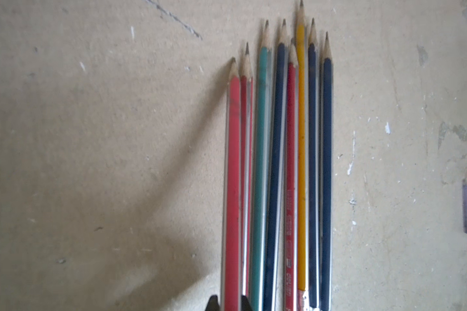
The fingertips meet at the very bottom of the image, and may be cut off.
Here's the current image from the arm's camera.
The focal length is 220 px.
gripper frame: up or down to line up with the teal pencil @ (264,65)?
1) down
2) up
2
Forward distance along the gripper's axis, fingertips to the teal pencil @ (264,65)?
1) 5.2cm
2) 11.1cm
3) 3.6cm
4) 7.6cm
4
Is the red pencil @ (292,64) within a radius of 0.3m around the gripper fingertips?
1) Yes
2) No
1
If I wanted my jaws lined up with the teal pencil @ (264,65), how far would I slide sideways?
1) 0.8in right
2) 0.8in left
1
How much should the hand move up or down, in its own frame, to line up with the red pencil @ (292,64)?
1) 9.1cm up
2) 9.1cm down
1
